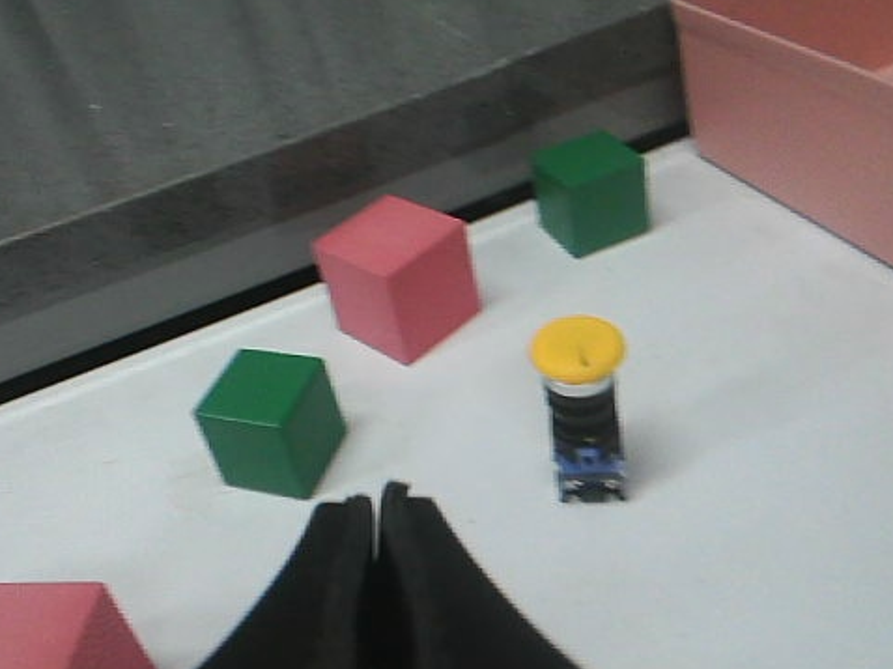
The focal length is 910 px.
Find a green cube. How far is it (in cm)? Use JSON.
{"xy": [269, 417], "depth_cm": 41.0}
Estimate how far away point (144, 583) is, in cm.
41.6
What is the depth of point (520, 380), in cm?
47.0
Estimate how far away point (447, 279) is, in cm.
49.1
